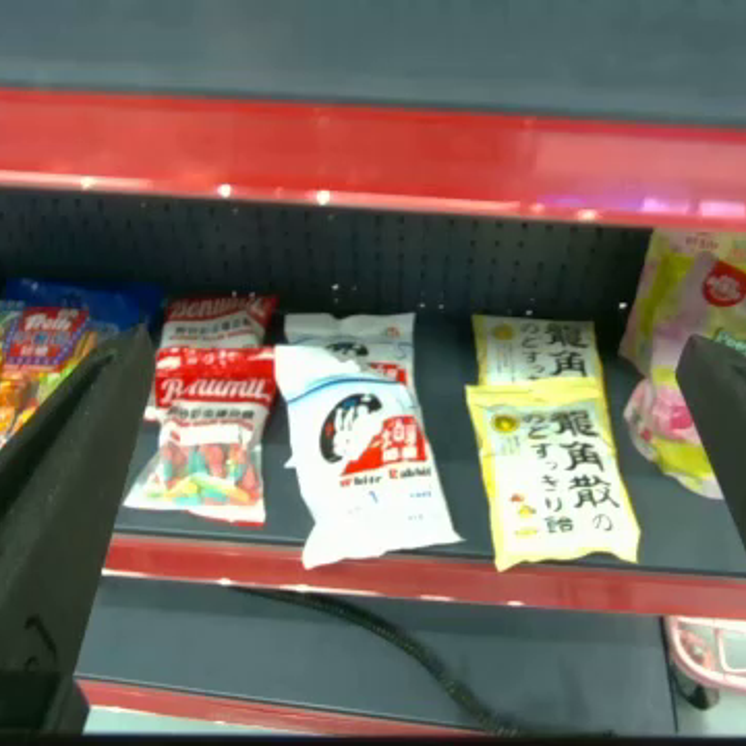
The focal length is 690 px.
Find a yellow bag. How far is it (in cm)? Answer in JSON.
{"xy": [562, 508], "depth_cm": 59.8}
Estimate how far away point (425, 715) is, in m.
0.881
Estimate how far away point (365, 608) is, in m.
0.950
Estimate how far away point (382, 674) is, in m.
0.908
